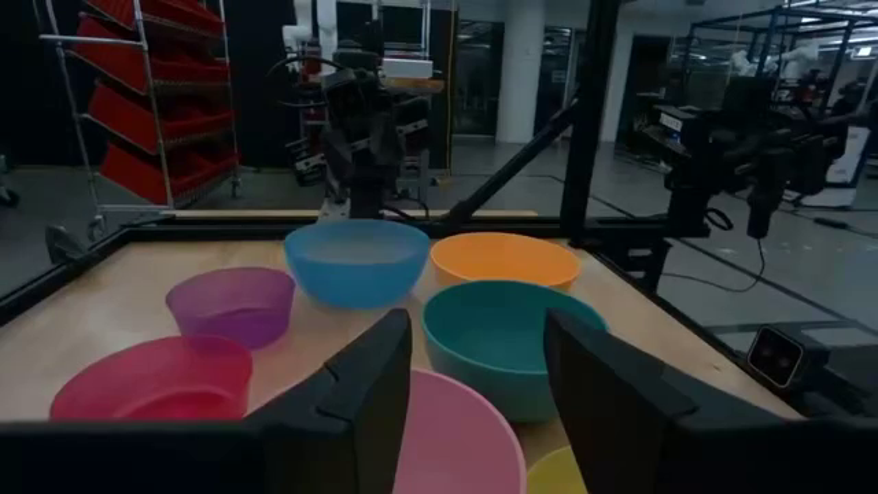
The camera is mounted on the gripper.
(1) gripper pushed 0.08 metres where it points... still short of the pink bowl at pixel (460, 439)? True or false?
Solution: true
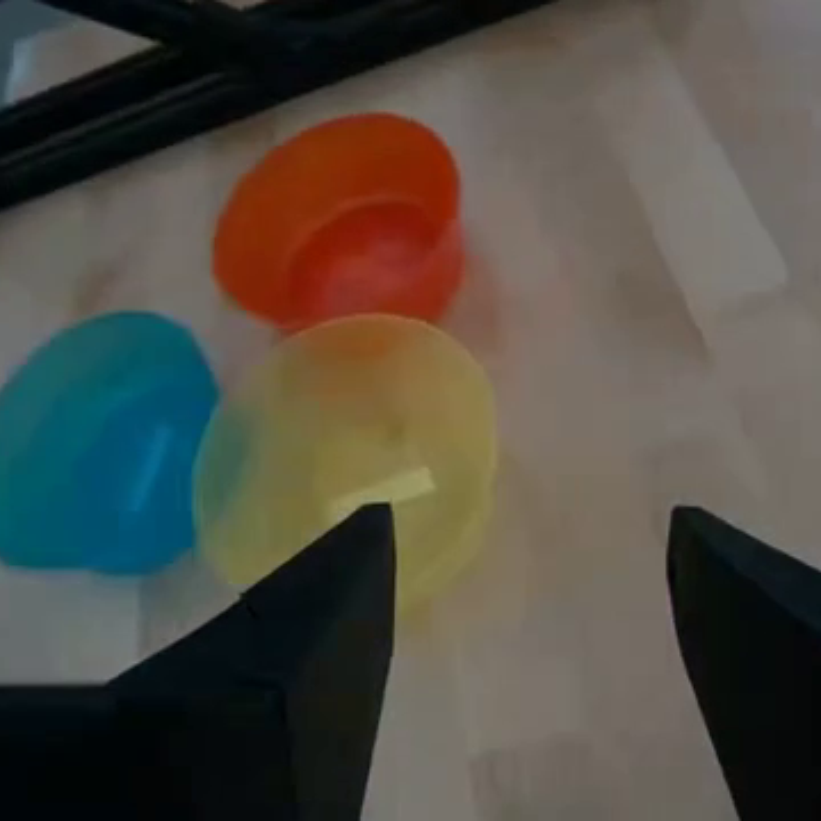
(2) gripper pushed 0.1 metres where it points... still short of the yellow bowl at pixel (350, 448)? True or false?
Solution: true
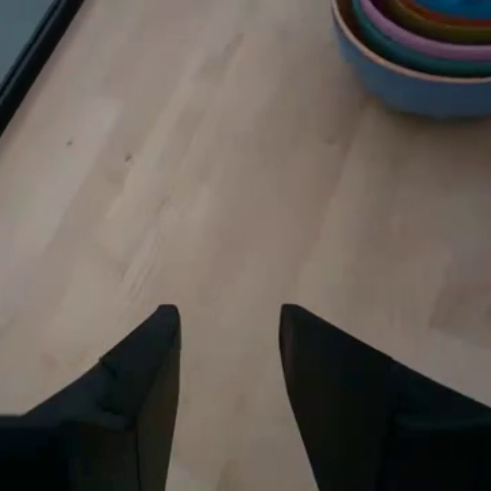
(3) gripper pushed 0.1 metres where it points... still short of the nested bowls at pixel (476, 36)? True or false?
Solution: true
